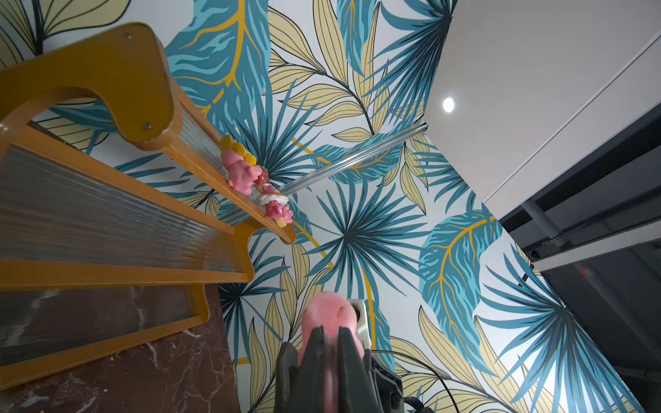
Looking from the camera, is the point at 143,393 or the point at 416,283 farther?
the point at 416,283

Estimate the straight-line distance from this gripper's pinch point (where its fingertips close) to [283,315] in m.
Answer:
0.719

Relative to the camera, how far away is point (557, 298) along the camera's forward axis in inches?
26.46

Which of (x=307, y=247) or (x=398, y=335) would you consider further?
(x=307, y=247)

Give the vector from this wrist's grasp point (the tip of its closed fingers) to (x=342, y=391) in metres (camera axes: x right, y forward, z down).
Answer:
(0.003, -0.030, -0.002)

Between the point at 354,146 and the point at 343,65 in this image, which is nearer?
the point at 343,65

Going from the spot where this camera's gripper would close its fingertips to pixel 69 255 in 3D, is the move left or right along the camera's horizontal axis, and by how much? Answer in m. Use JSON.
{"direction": "left", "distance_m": 0.237}

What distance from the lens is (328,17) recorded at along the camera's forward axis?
19.87 inches

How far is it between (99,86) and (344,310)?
8.97 inches

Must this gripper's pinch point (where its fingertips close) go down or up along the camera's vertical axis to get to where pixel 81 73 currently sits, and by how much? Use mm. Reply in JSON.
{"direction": "up", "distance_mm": 144}

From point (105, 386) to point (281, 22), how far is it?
655 millimetres

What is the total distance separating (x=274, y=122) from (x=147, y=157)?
32.4 centimetres

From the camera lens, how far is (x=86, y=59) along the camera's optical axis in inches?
7.01

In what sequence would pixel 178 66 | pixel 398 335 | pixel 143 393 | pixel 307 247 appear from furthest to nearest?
pixel 307 247, pixel 398 335, pixel 178 66, pixel 143 393

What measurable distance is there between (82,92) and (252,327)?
719mm

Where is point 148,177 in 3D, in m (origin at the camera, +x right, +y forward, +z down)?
(-0.479, 0.612, -0.069)

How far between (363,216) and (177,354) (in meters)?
0.626

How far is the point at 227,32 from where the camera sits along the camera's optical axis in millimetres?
443

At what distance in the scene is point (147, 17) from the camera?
1.237 ft

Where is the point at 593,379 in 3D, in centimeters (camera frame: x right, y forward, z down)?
(68.0, 59.6, 42.1)

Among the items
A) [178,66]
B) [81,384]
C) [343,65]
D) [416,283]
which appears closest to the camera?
[81,384]

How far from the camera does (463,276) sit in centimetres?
72.5

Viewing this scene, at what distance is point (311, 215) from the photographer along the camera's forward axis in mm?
872

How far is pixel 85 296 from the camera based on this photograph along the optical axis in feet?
1.183

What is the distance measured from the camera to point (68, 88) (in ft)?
0.570

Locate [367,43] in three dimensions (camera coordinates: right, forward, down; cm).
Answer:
(9.8, 59.7, -39.1)

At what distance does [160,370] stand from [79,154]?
39.3cm
